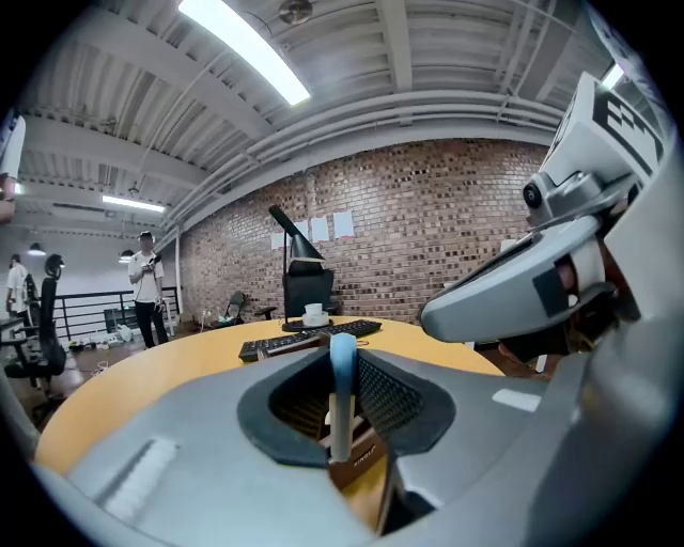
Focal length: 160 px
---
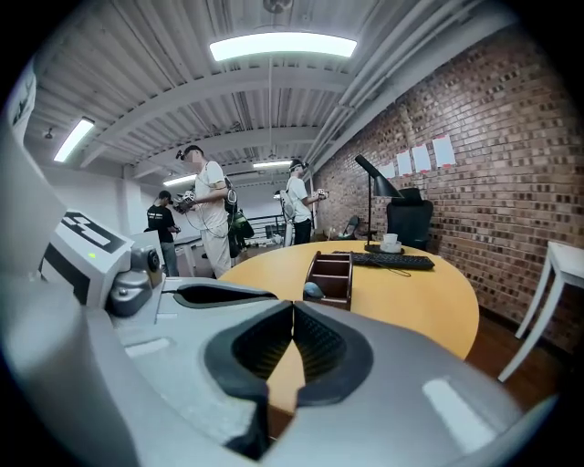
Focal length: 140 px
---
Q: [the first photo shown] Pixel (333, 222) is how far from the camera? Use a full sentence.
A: The estimated depth of pixel (333, 222) from the camera is 6 feet.
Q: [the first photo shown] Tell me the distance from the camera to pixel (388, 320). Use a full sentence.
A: The distance between the camera and pixel (388, 320) comes out to 2 feet.
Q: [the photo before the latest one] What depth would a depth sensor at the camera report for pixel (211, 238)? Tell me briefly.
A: The camera sees pixel (211, 238) at a depth of 9 feet.
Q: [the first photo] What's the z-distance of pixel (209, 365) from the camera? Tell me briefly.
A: Pixel (209, 365) has a depth from the camera of 1 foot.
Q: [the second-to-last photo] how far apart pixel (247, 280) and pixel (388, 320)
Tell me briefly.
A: The 3D distance between pixel (247, 280) and pixel (388, 320) comes to 8 feet.
